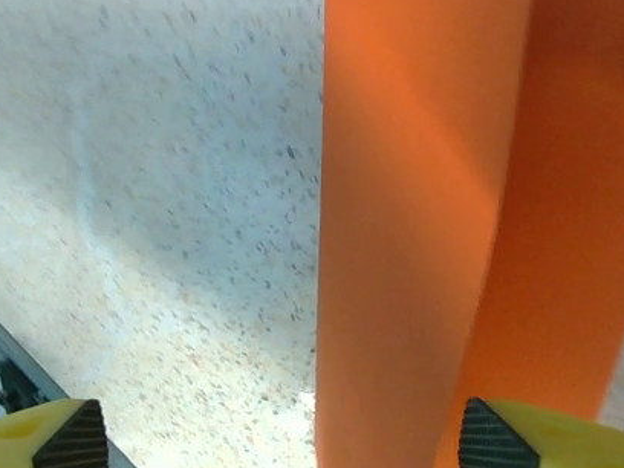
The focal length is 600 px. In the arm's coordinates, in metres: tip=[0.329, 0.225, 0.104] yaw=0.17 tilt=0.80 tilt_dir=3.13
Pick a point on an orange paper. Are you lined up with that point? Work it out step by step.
Orange paper: pixel (522, 292)
Where the gripper would land, going straight down: (544, 251)
Gap right in the image ~ -0.004 m
Gap up in the image ~ -0.013 m
Image right, in the arm's axes = (cos(yaw), sin(yaw)) = (cos(0.17), sin(0.17)) = (0.986, 0.169)
Image up, in the arm's axes = (-sin(yaw), cos(yaw)) = (-0.169, 0.986)
Move = gap right * image right + gap up * image up = -0.004 * (0.986, 0.169) + (-0.013) * (-0.169, 0.986) = (-0.002, -0.013) m
Target = tip + move = (0.329, 0.225) + (-0.002, -0.013) = (0.327, 0.212) m
Distance to move = sqrt((-0.002)**2 + (-0.013)**2) = 0.013 m
Lined up (within 0.02 m)? 0.013 < 0.02, so yes
